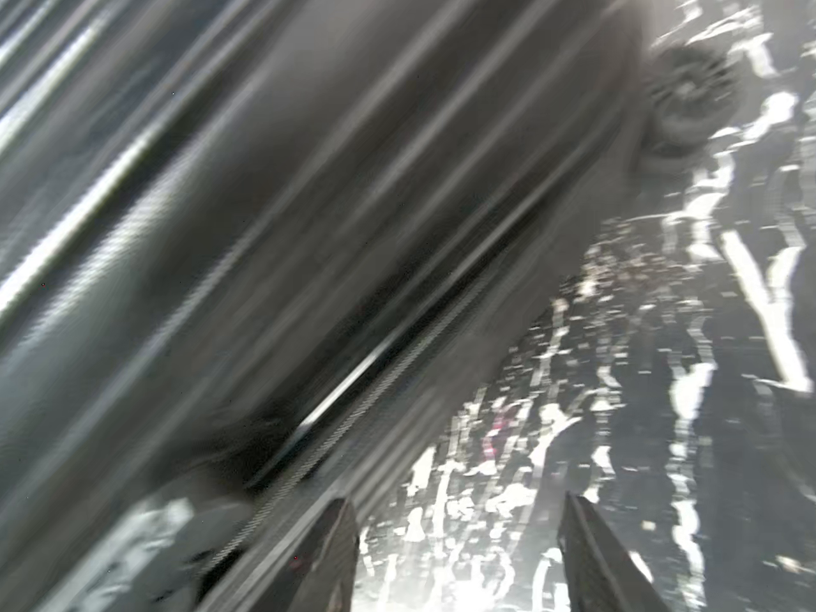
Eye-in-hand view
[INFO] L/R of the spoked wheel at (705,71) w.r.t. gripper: right
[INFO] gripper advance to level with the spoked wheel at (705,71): 235mm
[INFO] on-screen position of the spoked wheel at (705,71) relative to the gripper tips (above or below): above
